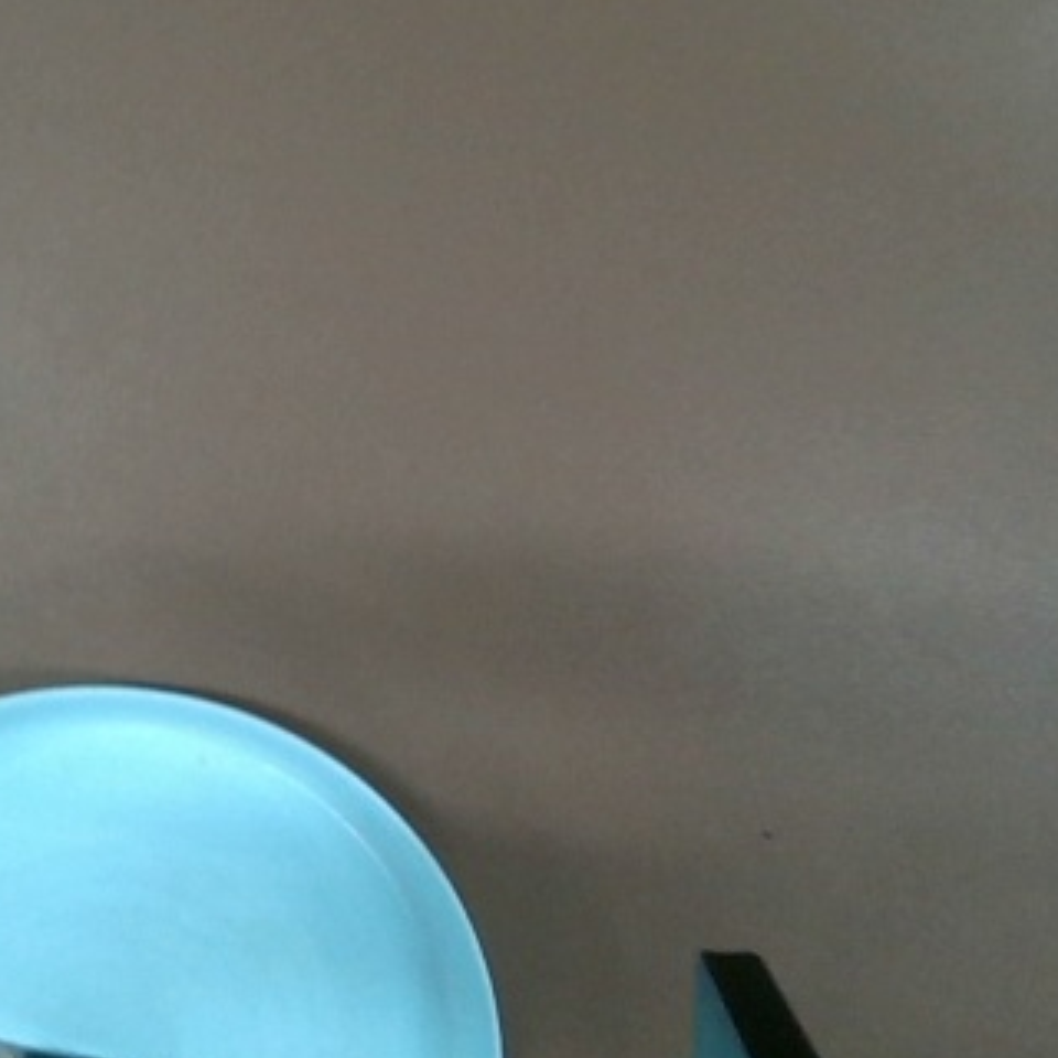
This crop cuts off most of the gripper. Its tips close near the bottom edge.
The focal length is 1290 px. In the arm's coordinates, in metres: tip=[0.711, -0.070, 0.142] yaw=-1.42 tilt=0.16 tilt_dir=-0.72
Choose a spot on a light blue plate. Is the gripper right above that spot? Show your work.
Light blue plate: pixel (147, 884)
Going straight down, the gripper lands at: (283, 811)
Gap right in the picture ≈ -0.032 m
Gap up in the picture ≈ -0.017 m
Picture right, in the arm's axes = (cos(yaw), sin(yaw)) = (cos(-1.42), sin(-1.42)) = (0.150, -0.989)
Picture up, in the arm's axes = (-sin(yaw), cos(yaw)) = (0.989, 0.150)
Move = gap right × picture right + gap up × picture up = -0.032 × (0.150, -0.989) + (-0.017) × (0.989, 0.150) = (-0.022, 0.029) m
Target = tip + move = (0.711, -0.070) + (-0.022, 0.029) = (0.689, -0.041) m
Length of the move = √((-0.022)² + 0.029²) = 0.036 m
Lined up (within 0.02 m)? 0.036 ≥ 0.02, so no
